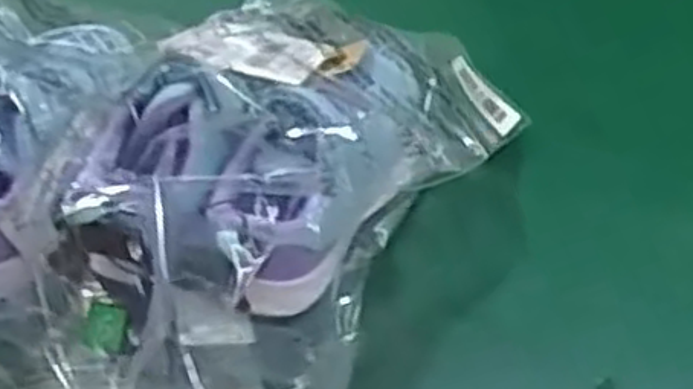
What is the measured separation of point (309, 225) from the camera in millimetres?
487

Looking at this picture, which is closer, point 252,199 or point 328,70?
point 252,199

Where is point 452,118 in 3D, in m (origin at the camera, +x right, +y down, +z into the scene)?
(0.058, -0.041, 0.548)

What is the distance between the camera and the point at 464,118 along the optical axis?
0.556 m

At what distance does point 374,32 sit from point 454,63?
4.8 centimetres

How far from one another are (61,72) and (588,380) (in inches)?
12.61

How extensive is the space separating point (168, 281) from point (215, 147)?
7.0 cm

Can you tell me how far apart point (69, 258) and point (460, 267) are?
0.646 ft

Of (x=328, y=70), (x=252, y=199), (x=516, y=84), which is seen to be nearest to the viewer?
(x=252, y=199)

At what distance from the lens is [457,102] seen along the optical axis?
558mm

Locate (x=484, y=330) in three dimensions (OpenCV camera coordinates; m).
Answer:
(0.070, 0.069, 0.511)

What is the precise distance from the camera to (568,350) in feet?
1.643

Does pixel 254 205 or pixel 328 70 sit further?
pixel 328 70

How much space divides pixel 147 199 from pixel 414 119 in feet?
0.476

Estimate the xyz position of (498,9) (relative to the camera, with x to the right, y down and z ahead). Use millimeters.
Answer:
(103, -125, 680)

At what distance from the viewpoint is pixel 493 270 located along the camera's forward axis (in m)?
0.530

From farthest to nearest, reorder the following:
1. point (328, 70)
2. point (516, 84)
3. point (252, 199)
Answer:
1. point (516, 84)
2. point (328, 70)
3. point (252, 199)

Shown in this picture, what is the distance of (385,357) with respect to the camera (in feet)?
1.654

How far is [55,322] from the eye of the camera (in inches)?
19.41

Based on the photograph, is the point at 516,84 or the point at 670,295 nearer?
the point at 670,295

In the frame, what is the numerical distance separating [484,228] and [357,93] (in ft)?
0.328

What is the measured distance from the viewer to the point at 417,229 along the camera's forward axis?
1.792ft

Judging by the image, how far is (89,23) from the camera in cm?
57.9
